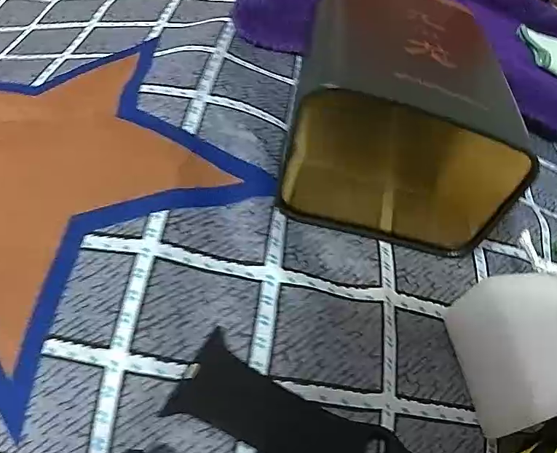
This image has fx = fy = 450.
How far does pixel (416,87) sit from pixel (344,309) in cm? Number only.
Answer:
7.7
How far does pixel (370,414) sit from pixel (203,344) in cm? Number only.
Answer:
5.6
How far does pixel (364,141) sit from pixel (54,438) in cm? Number only.
Answer:
12.7
What's the camera's distance to pixel (416,87) in cm? Number only.
Answer:
12.8
depth of pixel (364,141) relative to pixel (54,438), how much more
Give it in cm. Number only.
Answer:
3.0
Could you estimate how far pixel (344,309) is from the camera in cm? Number only.
Answer:
14.7
